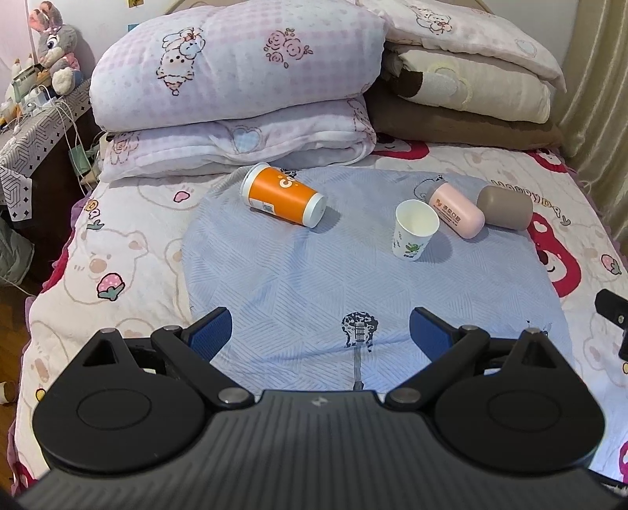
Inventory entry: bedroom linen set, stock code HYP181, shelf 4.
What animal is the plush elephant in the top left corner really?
Rabbit
Given the point at column 409, row 367 and the point at column 187, row 63, return the one closer to the camera.
point at column 409, row 367
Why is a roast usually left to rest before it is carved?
To keep its juices in
What's the range from the camera to the point at column 470, row 356? Use centimetres. Just the number.
7.5
I want to know how far the pink cup located at column 457, row 209 is from the point at column 409, row 367. Use centimetres. Just the number.
28.2
Tell me the distance from the viewpoint to the point at column 546, row 173. Use centimetres. Just the number.
64.8
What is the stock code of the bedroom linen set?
The stock code of the linen set is HYP181.
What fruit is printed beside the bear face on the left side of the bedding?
Strawberry
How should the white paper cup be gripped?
Gently, so it isn't crushed
